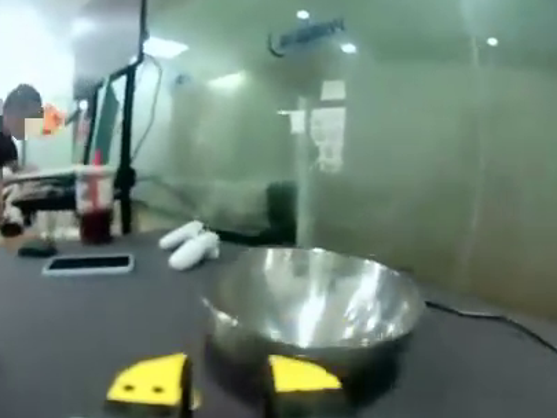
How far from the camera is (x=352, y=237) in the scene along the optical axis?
62.3 centimetres

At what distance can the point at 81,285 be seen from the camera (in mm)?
358

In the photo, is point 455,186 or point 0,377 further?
point 455,186

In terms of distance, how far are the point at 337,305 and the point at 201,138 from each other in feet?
2.67

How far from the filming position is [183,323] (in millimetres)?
309

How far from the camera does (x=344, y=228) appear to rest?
2.089 feet

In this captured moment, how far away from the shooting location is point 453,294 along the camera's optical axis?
436 millimetres

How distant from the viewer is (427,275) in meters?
0.50

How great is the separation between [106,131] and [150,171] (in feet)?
1.73

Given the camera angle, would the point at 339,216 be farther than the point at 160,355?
Yes

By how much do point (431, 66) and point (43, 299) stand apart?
744 millimetres

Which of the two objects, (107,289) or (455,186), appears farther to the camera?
(455,186)

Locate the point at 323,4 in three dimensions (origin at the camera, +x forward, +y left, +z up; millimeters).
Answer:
(570, -132, 491)

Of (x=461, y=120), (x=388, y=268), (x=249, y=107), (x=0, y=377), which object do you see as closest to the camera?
(x=0, y=377)

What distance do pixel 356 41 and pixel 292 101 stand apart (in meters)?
0.22

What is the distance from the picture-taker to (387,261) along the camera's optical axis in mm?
564

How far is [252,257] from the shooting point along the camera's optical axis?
31.5cm

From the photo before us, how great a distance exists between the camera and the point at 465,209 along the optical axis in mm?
433

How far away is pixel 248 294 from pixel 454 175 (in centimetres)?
40.6

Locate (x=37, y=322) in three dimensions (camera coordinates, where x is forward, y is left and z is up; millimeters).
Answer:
(236, 281, -135)

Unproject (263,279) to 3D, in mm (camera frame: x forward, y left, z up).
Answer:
(307, 15, -76)

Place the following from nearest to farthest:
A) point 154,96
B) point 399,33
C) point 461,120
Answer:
point 461,120 → point 399,33 → point 154,96

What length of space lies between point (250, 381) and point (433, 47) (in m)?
0.59
